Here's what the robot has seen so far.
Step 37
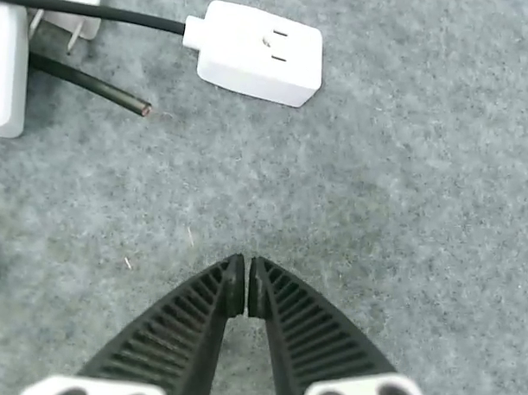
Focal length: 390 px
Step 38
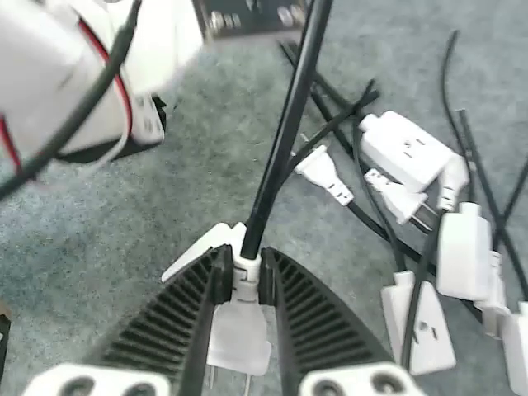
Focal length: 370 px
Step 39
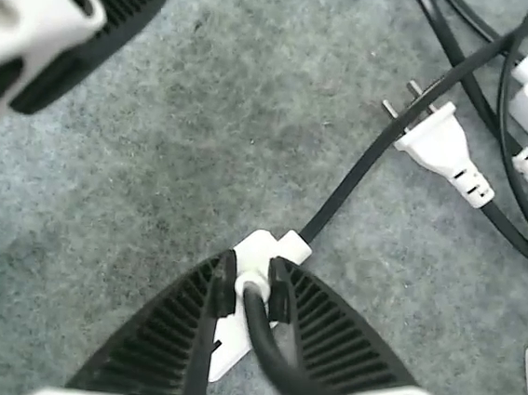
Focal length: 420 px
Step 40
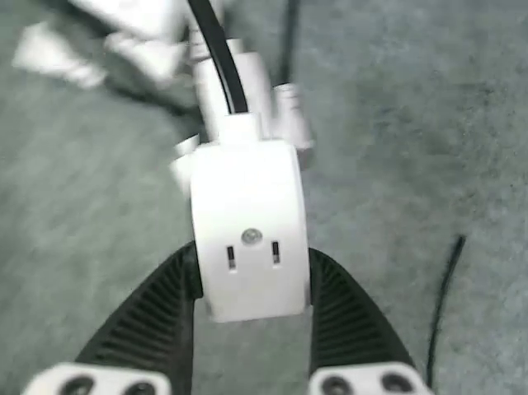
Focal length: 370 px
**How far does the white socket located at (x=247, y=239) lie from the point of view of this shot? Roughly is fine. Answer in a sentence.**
From the viewpoint of this photo, the white socket located at (x=247, y=239) is 11 centimeters away.

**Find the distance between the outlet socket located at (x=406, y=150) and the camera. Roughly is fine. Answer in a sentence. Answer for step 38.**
The camera's distance to the outlet socket located at (x=406, y=150) comes out to 23 centimeters.

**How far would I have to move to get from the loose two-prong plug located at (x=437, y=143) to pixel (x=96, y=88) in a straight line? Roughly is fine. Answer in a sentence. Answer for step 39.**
As the crow flies, the loose two-prong plug located at (x=437, y=143) to pixel (x=96, y=88) is 12 centimeters.

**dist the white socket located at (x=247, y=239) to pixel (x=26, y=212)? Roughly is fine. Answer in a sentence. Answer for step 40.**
The straight-line distance between the white socket located at (x=247, y=239) and pixel (x=26, y=212) is 19 centimeters.

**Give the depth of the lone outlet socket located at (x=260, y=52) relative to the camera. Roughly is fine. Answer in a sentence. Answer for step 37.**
From the lens, the lone outlet socket located at (x=260, y=52) is about 16 centimeters away.

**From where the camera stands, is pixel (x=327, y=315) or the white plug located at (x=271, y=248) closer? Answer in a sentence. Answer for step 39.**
Between pixel (x=327, y=315) and the white plug located at (x=271, y=248), the one that comes first in depth is pixel (x=327, y=315).

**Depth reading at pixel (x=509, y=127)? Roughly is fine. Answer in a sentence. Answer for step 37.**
The estimated depth of pixel (x=509, y=127) from the camera is 22 centimeters.

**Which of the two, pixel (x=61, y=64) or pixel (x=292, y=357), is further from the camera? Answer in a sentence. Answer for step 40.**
Given pixel (x=61, y=64) and pixel (x=292, y=357), the farther one from the lens is pixel (x=292, y=357).

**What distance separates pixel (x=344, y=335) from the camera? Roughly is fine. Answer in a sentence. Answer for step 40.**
Pixel (x=344, y=335) appears at a camera distance of 9 centimeters.

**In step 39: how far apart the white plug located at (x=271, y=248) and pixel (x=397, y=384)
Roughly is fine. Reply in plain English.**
Straight-line distance, the white plug located at (x=271, y=248) to pixel (x=397, y=384): 7 centimeters.

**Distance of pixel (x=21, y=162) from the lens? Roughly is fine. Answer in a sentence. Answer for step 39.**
The camera's distance to pixel (x=21, y=162) comes out to 16 centimeters.

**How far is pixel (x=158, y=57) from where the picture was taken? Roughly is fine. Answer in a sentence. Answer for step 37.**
Looking through the camera, pixel (x=158, y=57) is about 16 centimeters away.

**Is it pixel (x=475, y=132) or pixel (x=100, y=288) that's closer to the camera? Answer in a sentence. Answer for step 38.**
Between pixel (x=475, y=132) and pixel (x=100, y=288), the one that comes first in depth is pixel (x=100, y=288).

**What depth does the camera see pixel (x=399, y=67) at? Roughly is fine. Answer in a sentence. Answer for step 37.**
The estimated depth of pixel (x=399, y=67) from the camera is 20 centimeters.

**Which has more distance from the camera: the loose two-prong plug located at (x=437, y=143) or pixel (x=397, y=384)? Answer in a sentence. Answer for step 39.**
For pixel (x=397, y=384) versus the loose two-prong plug located at (x=437, y=143), the deeper object is the loose two-prong plug located at (x=437, y=143).

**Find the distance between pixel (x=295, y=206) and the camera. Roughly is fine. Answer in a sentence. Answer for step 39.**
The camera depth at pixel (x=295, y=206) is 16 centimeters.

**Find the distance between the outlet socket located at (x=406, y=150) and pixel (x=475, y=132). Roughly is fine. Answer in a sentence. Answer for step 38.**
A string stretched from the outlet socket located at (x=406, y=150) to pixel (x=475, y=132) would measure 7 centimeters.

